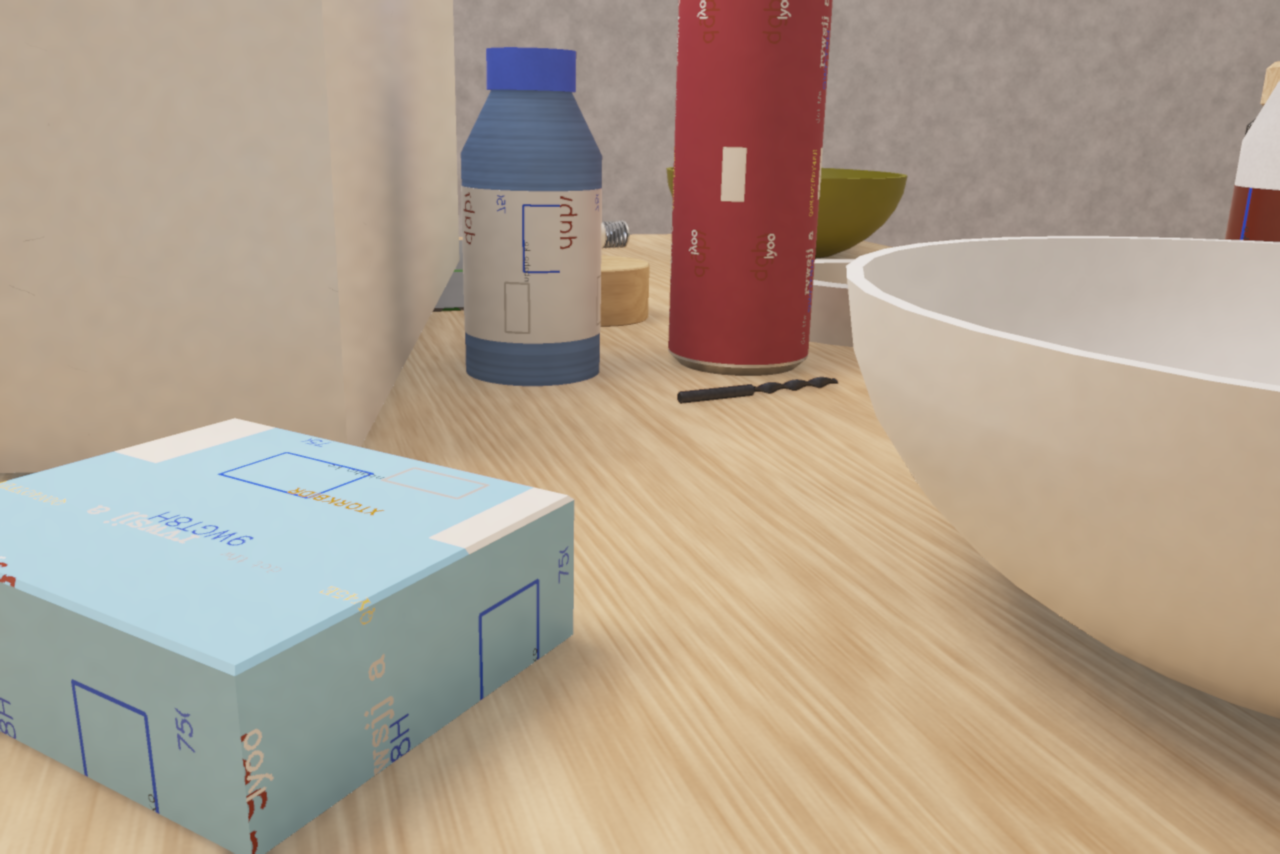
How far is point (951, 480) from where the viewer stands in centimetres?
16.3

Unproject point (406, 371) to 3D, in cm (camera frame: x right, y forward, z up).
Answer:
(-8.3, 37.9, 2.0)

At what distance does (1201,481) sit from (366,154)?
24.1cm

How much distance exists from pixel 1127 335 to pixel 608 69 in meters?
3.228

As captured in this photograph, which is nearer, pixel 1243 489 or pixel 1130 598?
pixel 1243 489

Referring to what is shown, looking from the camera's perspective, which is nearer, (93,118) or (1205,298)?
(93,118)

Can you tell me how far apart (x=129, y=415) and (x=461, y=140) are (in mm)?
3258

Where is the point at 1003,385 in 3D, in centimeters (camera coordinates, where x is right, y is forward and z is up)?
(4.8, 14.1, 0.6)

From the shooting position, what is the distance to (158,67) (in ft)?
0.781

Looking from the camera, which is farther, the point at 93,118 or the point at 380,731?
the point at 93,118

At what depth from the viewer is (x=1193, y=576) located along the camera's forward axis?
0.428 ft

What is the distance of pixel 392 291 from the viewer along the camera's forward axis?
13.80 inches

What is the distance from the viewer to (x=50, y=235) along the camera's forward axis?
0.807 ft

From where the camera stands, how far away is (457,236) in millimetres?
636

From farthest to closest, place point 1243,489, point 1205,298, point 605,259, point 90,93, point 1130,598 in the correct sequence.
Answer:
1. point 605,259
2. point 1205,298
3. point 90,93
4. point 1130,598
5. point 1243,489

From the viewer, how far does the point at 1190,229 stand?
3436mm

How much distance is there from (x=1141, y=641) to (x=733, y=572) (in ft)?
0.276

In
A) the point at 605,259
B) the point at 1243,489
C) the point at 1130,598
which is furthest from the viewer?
the point at 605,259

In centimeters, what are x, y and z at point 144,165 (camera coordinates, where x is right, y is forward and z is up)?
(-11.4, 24.3, 6.0)

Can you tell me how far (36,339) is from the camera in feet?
0.828

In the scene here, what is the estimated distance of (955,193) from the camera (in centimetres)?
340.4

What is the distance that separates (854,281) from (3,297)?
0.198m
